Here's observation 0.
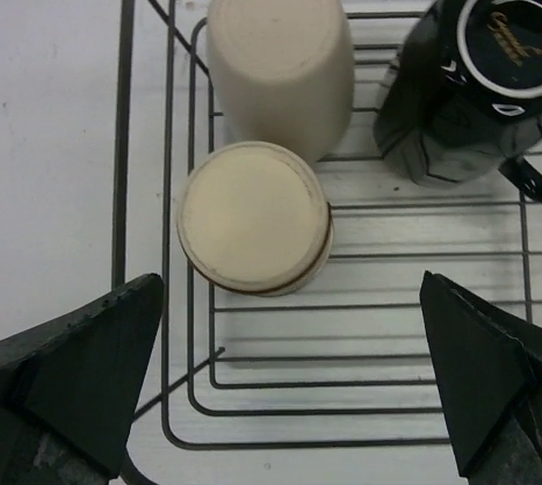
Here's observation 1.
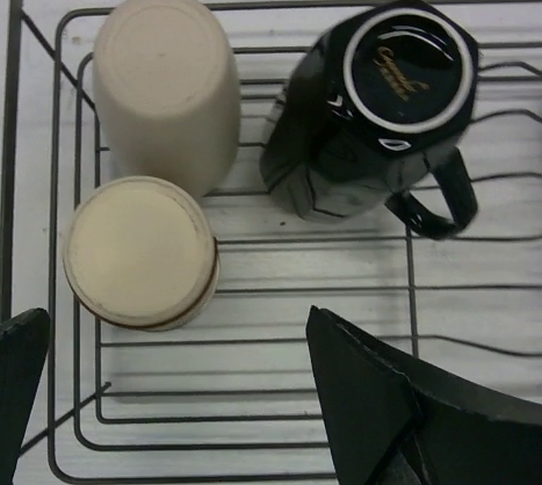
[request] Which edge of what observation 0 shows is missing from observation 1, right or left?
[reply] Left
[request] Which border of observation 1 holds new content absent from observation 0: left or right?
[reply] Right
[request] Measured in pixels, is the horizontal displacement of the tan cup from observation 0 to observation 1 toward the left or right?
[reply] Left
